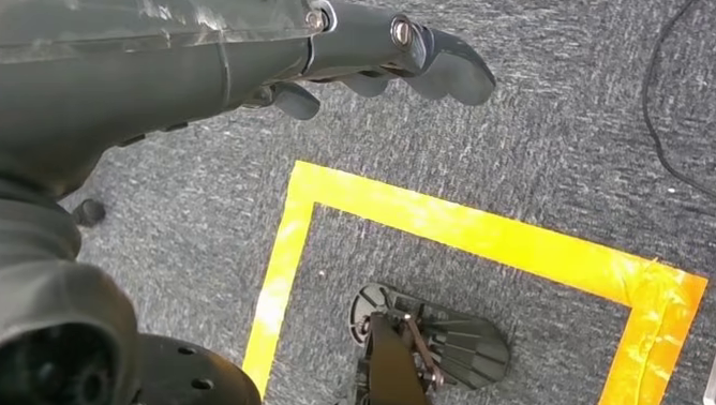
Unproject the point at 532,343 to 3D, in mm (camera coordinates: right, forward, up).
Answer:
(221, 573, -179)

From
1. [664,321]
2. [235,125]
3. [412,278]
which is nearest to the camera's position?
[664,321]

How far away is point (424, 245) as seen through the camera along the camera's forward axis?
2.151 ft

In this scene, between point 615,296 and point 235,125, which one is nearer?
point 615,296

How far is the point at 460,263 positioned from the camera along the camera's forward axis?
24.72 inches

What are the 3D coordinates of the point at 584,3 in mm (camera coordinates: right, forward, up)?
(286, 577, 251)

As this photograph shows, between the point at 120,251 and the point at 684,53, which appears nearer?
the point at 684,53

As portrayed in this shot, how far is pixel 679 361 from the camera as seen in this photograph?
1.628 ft

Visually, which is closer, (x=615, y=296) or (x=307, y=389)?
(x=615, y=296)

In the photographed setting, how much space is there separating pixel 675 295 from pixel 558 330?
0.134 metres

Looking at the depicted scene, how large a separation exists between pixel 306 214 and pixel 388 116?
0.690ft

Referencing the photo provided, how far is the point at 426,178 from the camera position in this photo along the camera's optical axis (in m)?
0.666

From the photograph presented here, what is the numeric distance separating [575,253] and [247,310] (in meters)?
0.547

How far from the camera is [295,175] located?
2.569ft

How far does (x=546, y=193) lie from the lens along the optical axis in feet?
1.906

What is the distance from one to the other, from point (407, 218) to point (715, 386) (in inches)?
16.09

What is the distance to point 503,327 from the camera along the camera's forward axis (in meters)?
0.592

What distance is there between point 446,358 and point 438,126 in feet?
1.051

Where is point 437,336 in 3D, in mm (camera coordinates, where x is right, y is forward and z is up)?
(107, 612, -180)

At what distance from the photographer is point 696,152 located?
0.506 m

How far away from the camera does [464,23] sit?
65.5 cm

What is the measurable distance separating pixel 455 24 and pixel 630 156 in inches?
11.84

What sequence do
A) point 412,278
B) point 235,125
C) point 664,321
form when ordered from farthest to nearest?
1. point 235,125
2. point 412,278
3. point 664,321
